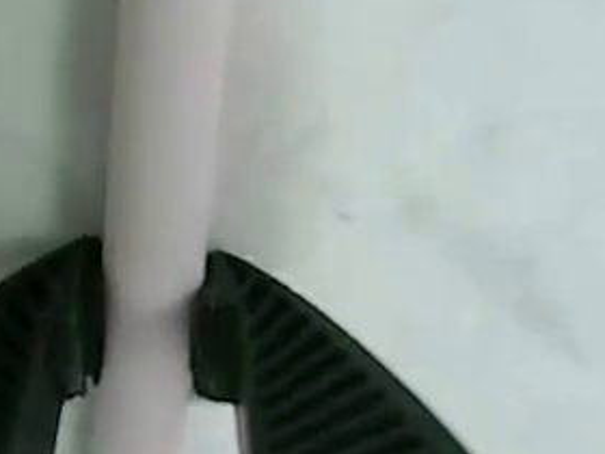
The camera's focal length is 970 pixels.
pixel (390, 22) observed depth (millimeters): 120
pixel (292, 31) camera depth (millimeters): 118
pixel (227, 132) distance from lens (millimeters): 123
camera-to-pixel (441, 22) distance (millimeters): 121
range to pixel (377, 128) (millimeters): 125
